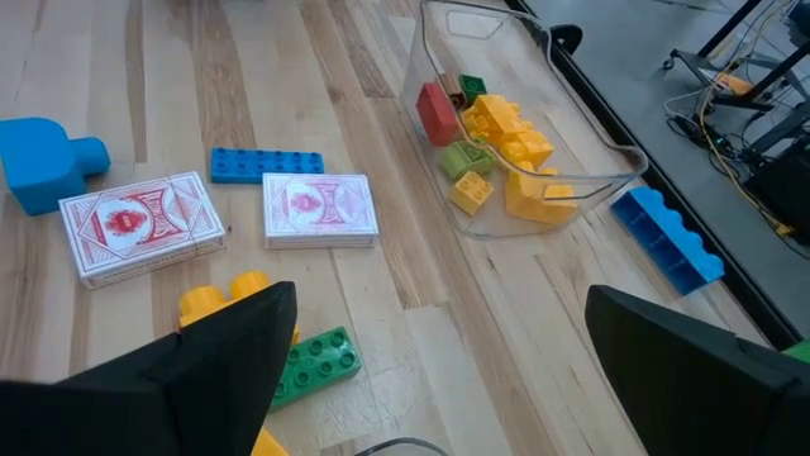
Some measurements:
If a crop mistakenly cut the chunky blue block at pixel 48,160 out of the photo, which half was kept, left or right?
Answer:
Right
If this image loads line by line from the top down, which of the green brick at pixel 324,362 or the chunky blue block at pixel 48,160 appears on screen first?
Answer:
The chunky blue block
Assuming the lens faces north, is the chunky blue block at pixel 48,160 west or east of the green brick at pixel 324,362?
Answer:
West
If the image were flipped so that up becomes down, which side of the yellow brick at pixel 471,191 would the green brick at pixel 324,362 be on, left or right?
Answer:
Left
If the yellow brick at pixel 471,191 were moved across to the opposite side of the gripper, which way would it go in the image, right or left?
Answer:
Left
